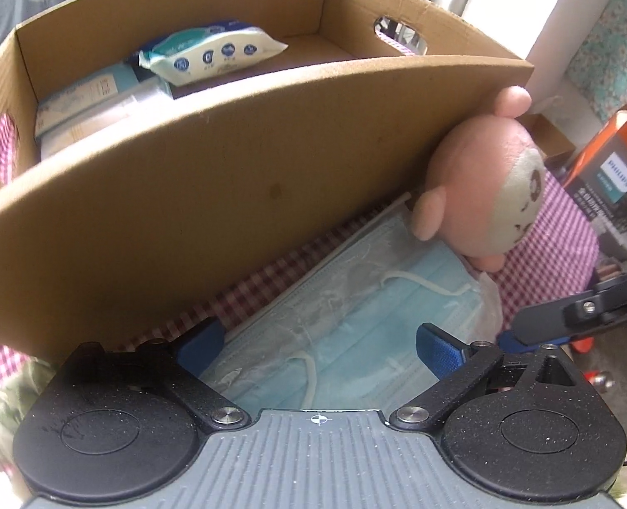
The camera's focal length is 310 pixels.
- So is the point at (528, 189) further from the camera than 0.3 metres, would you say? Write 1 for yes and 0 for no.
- 0
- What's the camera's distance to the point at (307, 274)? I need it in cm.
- 17.4 centimetres
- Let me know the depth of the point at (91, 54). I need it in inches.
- 7.7 inches
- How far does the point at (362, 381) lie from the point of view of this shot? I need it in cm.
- 15.2 centimetres
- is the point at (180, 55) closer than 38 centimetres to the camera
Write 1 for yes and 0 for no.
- 1
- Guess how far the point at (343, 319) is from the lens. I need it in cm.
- 16.6 centimetres
